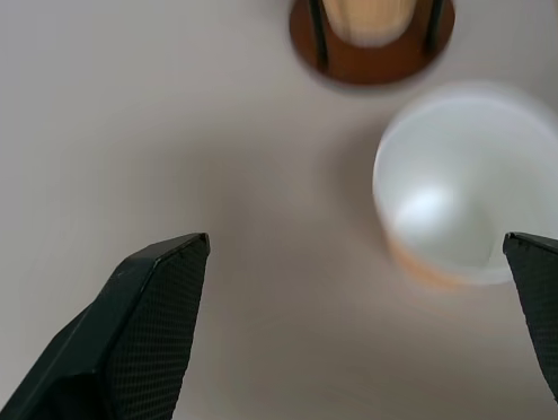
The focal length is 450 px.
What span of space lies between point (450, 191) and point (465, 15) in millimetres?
114

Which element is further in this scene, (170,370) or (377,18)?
(377,18)

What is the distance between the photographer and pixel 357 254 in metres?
0.231

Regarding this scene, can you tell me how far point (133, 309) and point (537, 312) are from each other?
0.077 m

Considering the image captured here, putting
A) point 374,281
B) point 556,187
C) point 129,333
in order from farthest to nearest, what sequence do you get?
point 374,281 → point 556,187 → point 129,333

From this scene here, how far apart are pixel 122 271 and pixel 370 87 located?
0.696 ft

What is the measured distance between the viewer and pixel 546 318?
0.083 m

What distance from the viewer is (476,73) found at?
0.817ft

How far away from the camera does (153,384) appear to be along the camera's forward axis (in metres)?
0.072

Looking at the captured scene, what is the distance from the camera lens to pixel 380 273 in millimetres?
226

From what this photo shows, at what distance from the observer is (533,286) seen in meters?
0.088

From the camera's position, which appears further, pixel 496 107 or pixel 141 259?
pixel 496 107

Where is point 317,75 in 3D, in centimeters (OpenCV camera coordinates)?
(2.3, -8.1, 26.6)

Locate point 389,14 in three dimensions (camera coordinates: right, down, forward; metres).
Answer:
(0.059, -0.105, 0.235)

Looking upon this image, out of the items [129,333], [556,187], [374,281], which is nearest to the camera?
[129,333]

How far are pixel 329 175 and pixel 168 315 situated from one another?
0.179m

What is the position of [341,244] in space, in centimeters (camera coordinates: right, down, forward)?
(3.3, 1.8, 23.4)

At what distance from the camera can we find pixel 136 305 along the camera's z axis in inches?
2.67

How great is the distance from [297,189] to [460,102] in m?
0.103

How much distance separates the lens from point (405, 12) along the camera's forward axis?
0.793 ft

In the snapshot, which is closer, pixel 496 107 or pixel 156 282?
pixel 156 282

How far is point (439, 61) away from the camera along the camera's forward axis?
25.5 cm
